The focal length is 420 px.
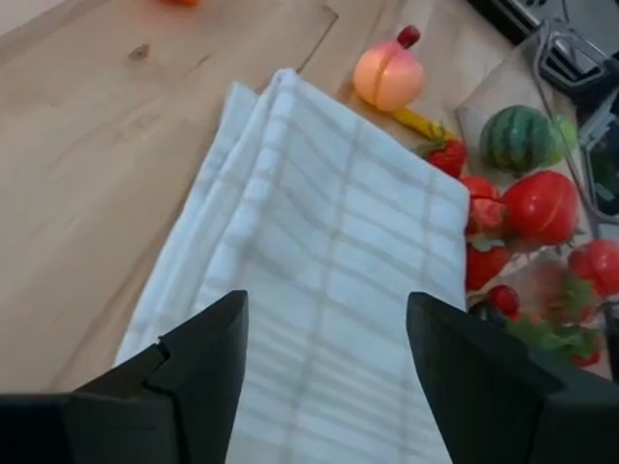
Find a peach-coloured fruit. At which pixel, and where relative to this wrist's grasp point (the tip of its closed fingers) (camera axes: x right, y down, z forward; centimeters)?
(388, 77), offset (5.5, -13.9, 21.5)

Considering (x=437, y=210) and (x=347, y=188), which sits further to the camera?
(x=437, y=210)

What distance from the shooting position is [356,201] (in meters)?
0.250

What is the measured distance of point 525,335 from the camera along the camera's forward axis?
0.289 m

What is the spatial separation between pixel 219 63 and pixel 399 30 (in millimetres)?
246

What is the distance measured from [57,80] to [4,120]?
3.7 cm

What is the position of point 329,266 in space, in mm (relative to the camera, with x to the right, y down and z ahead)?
(10, 18, 221)

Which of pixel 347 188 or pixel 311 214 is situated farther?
pixel 347 188

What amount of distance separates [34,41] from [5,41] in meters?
0.013

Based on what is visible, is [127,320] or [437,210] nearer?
[127,320]

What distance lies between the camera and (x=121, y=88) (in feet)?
0.745

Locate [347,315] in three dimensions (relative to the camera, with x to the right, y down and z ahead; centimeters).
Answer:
(1.9, 4.3, 21.6)

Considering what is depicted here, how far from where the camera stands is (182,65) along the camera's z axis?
0.848ft

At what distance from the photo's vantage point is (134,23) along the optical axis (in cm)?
25.2

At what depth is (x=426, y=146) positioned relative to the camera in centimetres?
35.7

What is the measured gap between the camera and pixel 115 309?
17.7 centimetres

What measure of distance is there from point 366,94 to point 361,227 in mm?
141

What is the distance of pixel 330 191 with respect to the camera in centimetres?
24.1
